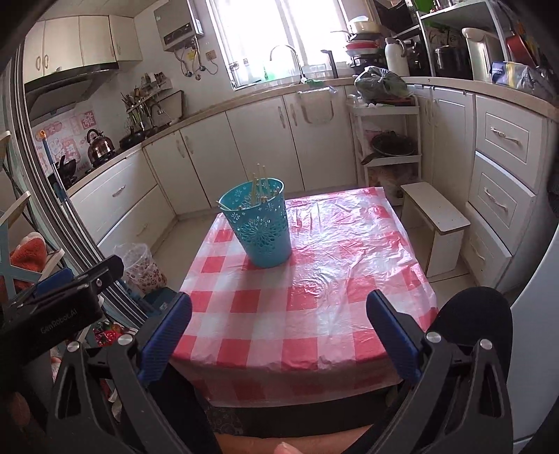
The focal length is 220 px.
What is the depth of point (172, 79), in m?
1.408
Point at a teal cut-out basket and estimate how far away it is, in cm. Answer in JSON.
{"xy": [261, 227], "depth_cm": 39.3}
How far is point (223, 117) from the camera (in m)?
1.186
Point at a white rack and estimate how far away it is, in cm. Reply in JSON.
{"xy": [358, 112], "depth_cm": 87.2}
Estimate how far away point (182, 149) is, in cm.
133.7
